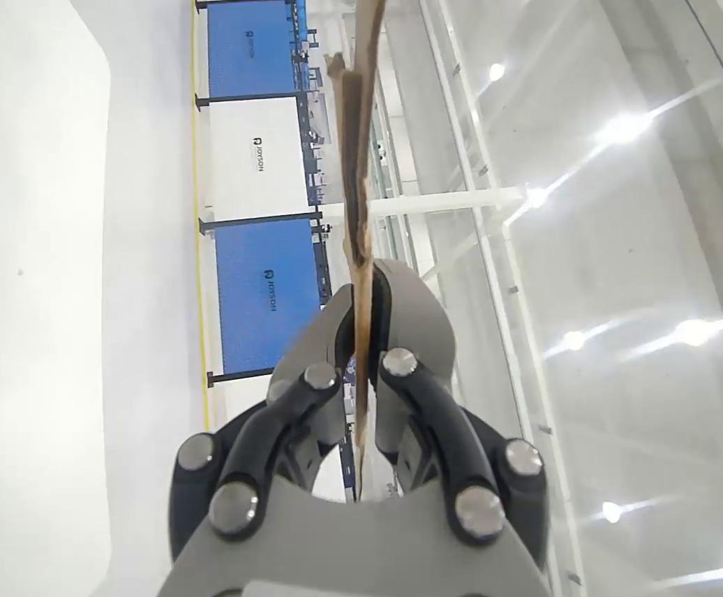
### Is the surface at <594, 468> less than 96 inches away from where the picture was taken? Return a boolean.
false

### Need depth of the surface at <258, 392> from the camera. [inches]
I'd estimate 120 inches.

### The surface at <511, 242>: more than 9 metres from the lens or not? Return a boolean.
false

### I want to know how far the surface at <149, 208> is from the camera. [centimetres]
Close to 224 centimetres.

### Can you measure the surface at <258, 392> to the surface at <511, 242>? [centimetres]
Approximately 389 centimetres.

